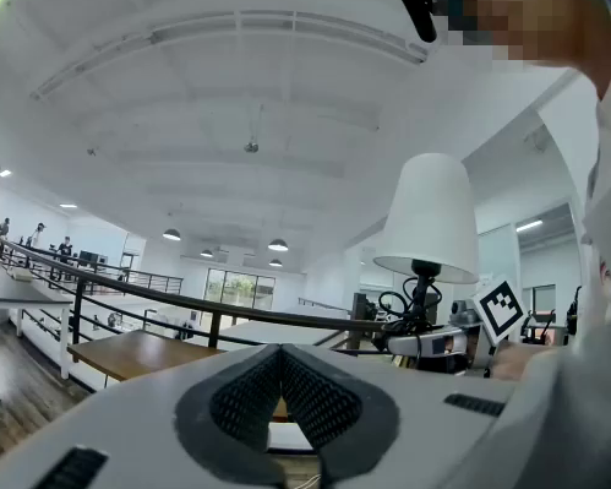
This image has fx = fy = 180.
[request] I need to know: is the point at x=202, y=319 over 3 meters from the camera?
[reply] yes
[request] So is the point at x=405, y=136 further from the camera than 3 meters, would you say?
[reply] no
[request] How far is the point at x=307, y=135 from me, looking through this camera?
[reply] 2.89 meters
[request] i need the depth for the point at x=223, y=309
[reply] 1.11 meters
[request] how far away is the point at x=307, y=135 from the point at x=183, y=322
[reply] 8.36 meters
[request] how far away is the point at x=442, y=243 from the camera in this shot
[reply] 0.20 meters
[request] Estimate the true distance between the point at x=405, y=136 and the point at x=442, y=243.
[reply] 2.25 meters
